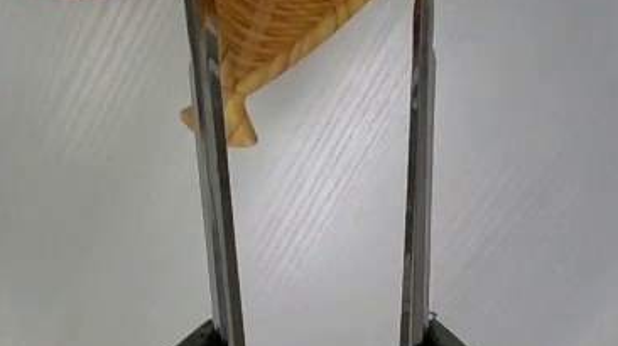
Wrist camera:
[request] What distance lies between the woven tray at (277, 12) and the tips of the gripper? Answer in m. Round it. Digits only.
[reply] 0.17
